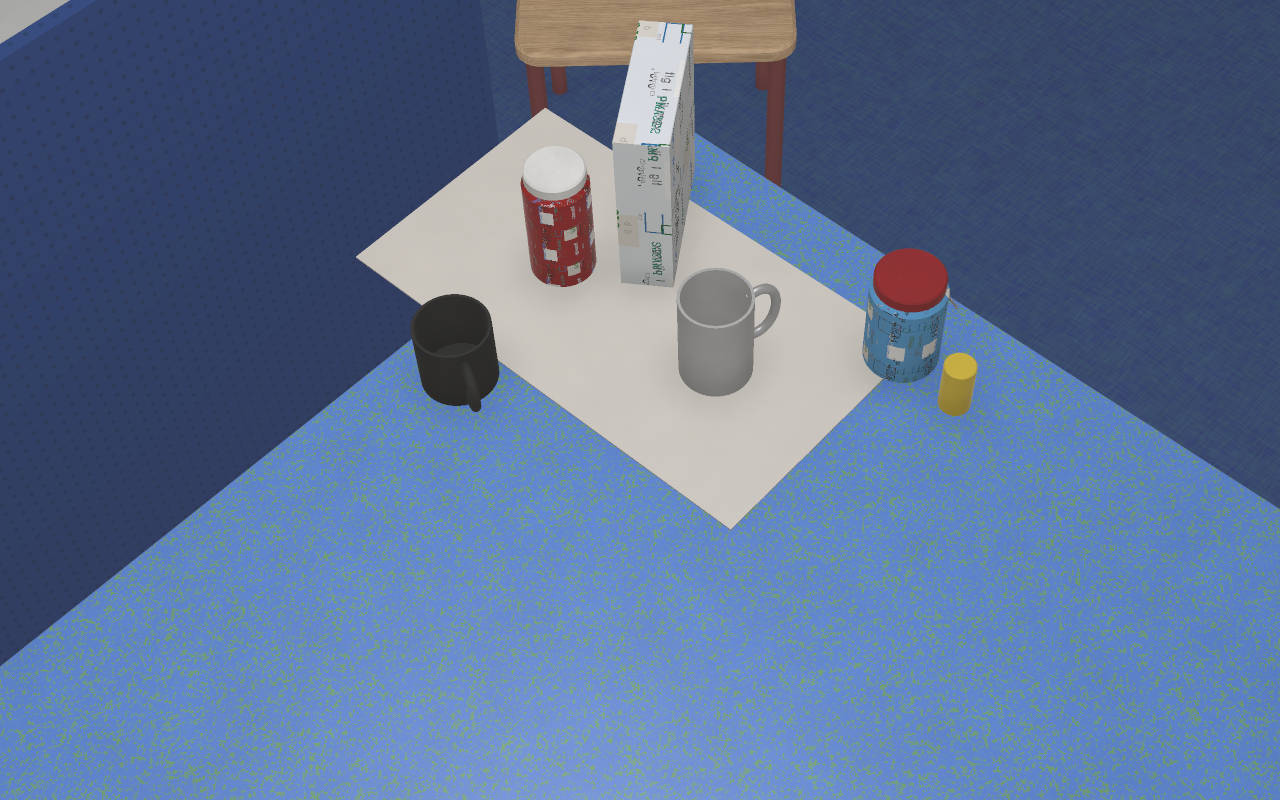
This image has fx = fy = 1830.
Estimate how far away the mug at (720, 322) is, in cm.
184.5
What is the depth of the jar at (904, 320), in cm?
188.5
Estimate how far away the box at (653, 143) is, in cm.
187.9
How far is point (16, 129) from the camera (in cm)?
181.1
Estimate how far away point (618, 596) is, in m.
1.712
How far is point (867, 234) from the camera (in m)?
3.201
